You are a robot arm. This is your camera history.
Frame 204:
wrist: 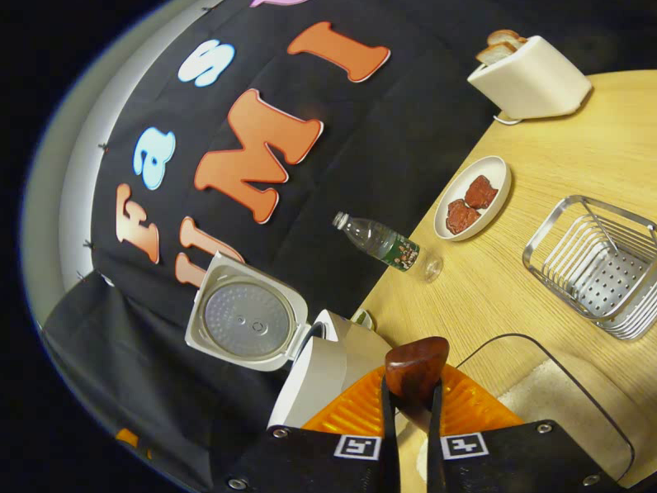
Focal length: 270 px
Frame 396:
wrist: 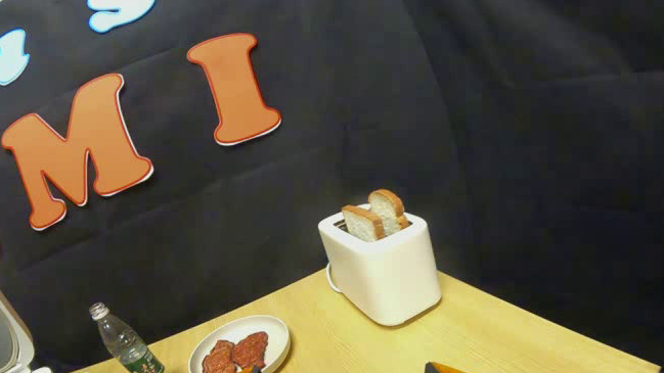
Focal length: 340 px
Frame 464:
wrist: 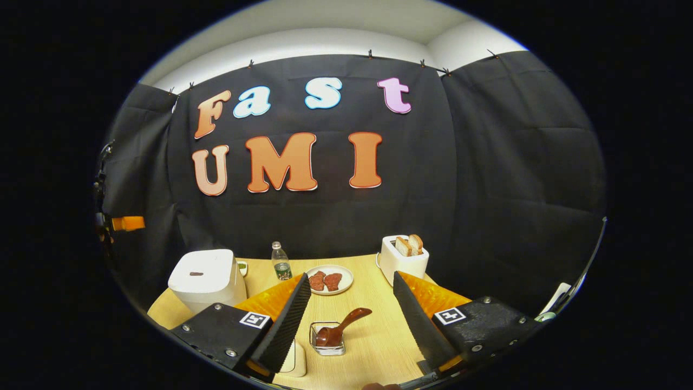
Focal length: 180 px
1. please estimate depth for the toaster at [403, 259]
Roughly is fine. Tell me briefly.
Roughly 475 mm from the viewpoint.
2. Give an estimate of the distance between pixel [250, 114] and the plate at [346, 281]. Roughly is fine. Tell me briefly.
982 mm or so.
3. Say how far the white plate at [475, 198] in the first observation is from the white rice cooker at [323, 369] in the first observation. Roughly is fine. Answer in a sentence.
I'd say 394 mm.
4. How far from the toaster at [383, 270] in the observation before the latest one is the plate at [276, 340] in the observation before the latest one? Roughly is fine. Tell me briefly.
Straight line: 237 mm.
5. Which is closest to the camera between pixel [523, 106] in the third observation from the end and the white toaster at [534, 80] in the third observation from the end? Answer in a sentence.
The white toaster at [534, 80] in the third observation from the end is the nearer one.
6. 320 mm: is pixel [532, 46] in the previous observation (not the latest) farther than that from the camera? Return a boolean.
true
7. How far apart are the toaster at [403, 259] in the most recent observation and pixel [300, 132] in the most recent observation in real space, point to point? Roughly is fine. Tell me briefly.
Just about 728 mm.
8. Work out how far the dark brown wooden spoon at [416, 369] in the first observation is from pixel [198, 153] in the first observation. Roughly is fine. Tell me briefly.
Around 873 mm, point to point.
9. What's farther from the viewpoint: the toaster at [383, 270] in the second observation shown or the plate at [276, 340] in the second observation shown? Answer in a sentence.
That would be the plate.
